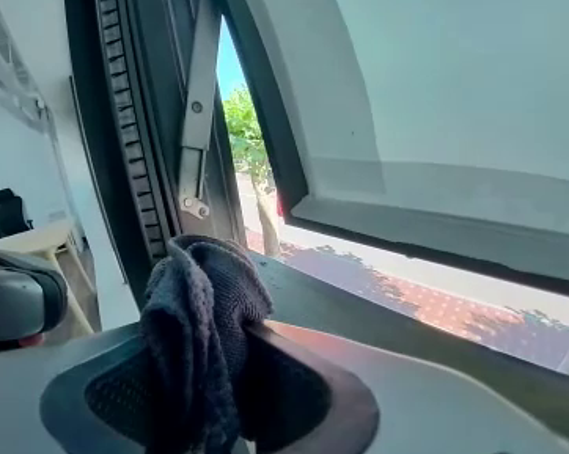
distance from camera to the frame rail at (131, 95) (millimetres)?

146 mm

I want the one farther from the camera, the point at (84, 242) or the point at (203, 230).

the point at (84, 242)

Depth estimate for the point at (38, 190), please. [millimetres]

2120 mm

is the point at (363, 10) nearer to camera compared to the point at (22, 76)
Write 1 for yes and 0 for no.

1

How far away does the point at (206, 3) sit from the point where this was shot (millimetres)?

175 mm

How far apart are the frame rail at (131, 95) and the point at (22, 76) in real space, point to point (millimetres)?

3302 mm

